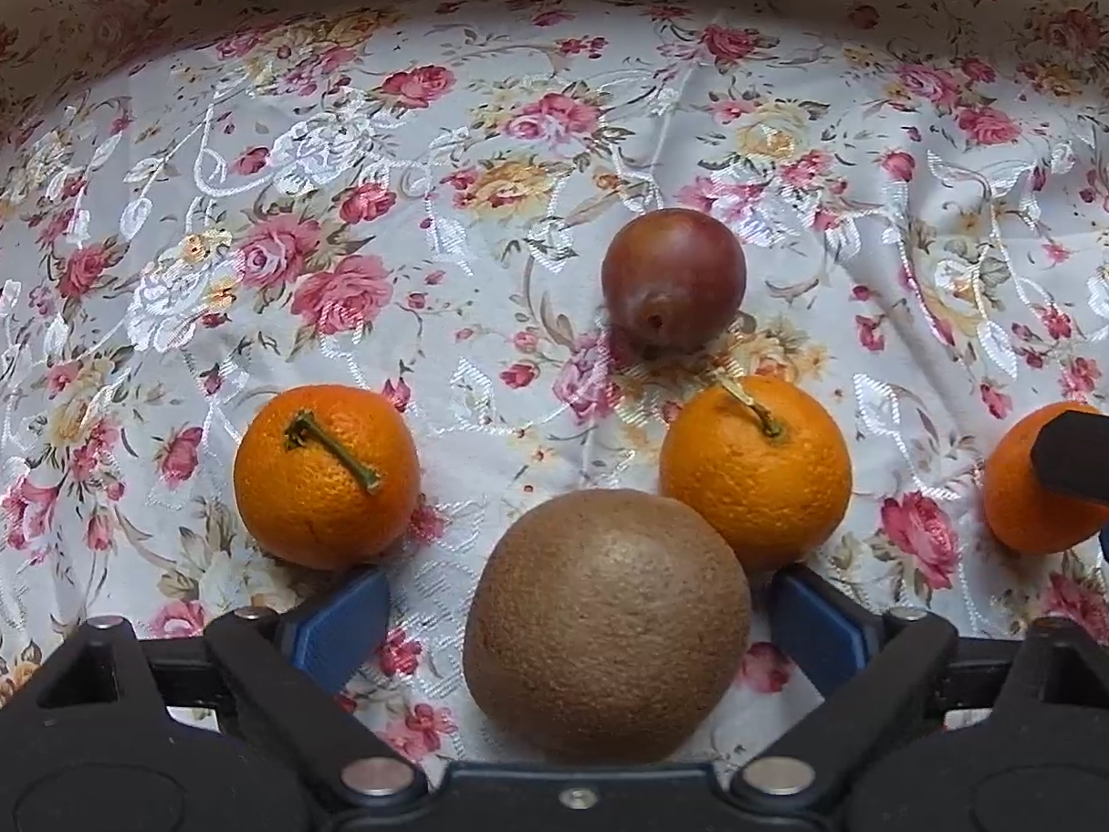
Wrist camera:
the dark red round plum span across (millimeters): 34
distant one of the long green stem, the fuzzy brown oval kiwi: long green stem
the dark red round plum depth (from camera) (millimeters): 149
